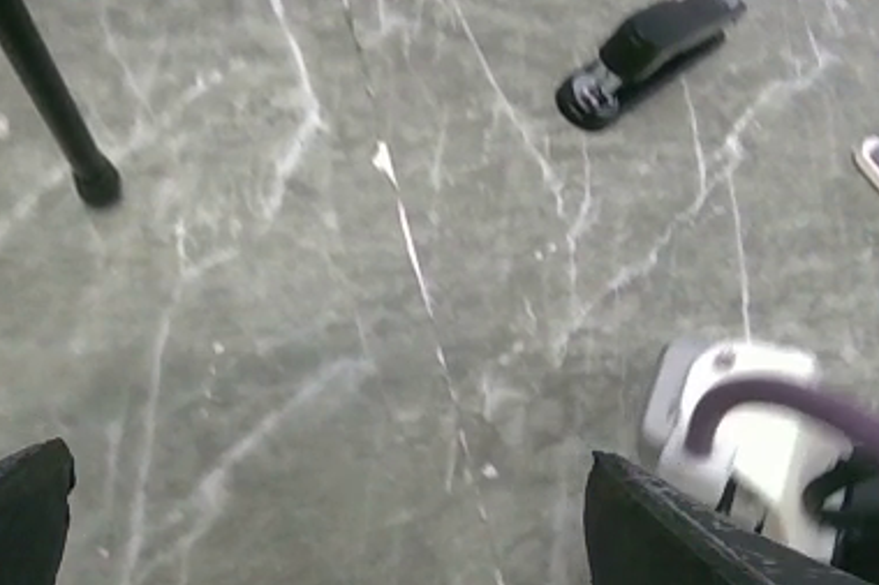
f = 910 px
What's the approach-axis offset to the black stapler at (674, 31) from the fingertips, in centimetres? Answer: Approx. 35.7 centimetres
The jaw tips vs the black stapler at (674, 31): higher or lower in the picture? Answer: Lower
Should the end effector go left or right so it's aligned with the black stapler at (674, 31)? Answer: Right
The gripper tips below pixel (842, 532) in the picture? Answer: No
